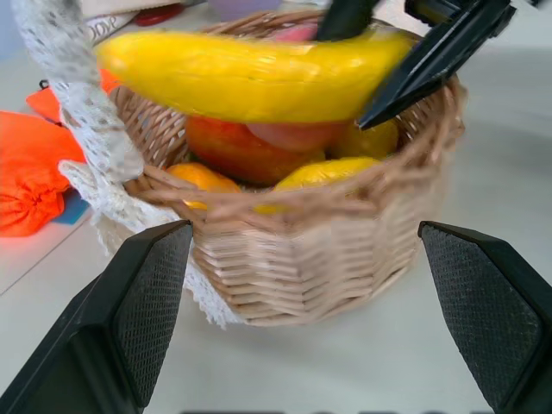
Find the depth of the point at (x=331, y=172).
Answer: 171 mm.
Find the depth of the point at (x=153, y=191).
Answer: 135 mm.
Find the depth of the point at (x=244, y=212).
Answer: 128 mm.
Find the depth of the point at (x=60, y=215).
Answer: 287 mm.
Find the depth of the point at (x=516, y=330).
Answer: 63 mm.
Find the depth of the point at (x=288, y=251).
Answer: 139 mm.
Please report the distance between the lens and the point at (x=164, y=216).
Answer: 133 mm.
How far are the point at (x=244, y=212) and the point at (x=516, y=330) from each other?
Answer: 89 mm.
